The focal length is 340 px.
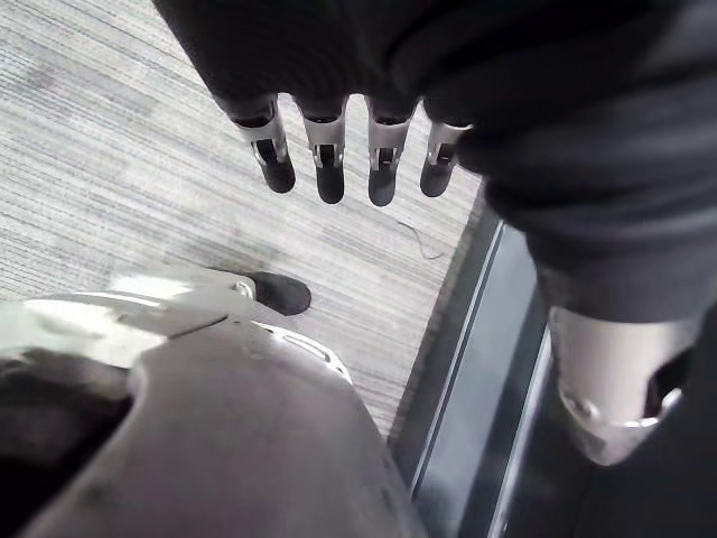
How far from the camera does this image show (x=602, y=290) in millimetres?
67

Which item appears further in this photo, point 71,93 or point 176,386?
point 71,93

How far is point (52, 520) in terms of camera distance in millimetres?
67

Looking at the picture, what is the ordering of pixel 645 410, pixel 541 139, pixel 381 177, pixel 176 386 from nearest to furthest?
pixel 541 139 → pixel 645 410 → pixel 176 386 → pixel 381 177

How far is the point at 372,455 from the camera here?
145 millimetres

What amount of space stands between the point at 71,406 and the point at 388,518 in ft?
0.35

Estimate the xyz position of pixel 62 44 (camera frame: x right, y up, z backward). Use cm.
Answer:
(-44.6, 34.0, -48.5)

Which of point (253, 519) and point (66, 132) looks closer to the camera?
point (253, 519)

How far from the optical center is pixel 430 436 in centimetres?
50.7

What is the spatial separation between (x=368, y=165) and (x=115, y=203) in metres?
0.40

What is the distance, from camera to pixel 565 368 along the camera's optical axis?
8.6cm

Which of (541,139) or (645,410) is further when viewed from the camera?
(645,410)

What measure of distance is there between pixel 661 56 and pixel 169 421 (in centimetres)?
13.1

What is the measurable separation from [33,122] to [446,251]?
0.67 m

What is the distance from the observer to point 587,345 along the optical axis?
77 mm

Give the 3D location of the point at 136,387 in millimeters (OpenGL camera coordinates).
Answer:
(-76, -35, -111)

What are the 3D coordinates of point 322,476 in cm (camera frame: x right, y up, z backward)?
(-1.5, -6.1, -10.7)

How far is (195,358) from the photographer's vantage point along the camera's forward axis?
0.14 m

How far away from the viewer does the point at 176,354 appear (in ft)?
0.46

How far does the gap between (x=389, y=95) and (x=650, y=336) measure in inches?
3.38

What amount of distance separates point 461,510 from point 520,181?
605 mm

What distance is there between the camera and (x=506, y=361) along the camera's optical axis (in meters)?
0.54

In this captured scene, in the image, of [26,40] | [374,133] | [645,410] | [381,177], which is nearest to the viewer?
[645,410]
